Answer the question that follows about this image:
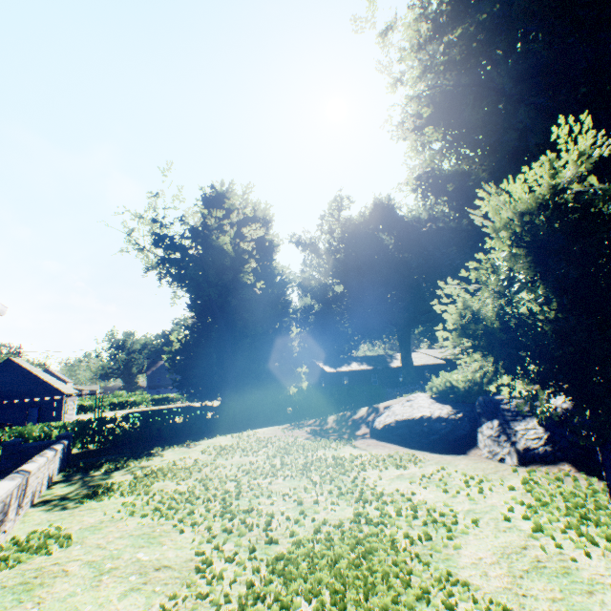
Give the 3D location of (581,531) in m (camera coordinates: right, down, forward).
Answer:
(3.86, 3.15, 4.26)

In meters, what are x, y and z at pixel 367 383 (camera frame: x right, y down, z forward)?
(9.44, 11.93, 46.84)

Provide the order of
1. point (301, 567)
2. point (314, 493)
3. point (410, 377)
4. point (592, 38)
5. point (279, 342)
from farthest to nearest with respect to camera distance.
point (410, 377), point (279, 342), point (592, 38), point (314, 493), point (301, 567)

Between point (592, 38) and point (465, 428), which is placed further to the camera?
point (592, 38)

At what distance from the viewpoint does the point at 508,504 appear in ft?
17.1

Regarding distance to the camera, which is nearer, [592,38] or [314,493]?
[314,493]

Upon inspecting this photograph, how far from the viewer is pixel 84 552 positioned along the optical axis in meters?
4.57

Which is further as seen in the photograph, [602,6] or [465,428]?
[602,6]

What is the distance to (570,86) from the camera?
17.0 m

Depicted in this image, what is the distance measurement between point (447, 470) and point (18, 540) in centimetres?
838

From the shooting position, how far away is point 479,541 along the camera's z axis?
4211 mm

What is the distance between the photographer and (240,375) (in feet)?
92.6

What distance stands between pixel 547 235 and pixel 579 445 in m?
5.58

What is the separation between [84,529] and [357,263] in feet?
127

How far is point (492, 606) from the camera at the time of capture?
308cm

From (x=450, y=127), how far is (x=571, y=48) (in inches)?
262

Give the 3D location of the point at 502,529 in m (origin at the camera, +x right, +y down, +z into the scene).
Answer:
(2.89, 3.28, 4.47)

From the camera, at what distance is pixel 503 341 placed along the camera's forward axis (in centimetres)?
422

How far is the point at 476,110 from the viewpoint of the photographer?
1641 cm

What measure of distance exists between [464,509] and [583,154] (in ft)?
18.1

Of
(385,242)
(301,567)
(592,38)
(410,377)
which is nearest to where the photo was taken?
(301,567)

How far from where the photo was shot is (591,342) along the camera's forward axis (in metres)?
3.76

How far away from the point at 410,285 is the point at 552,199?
36326 mm
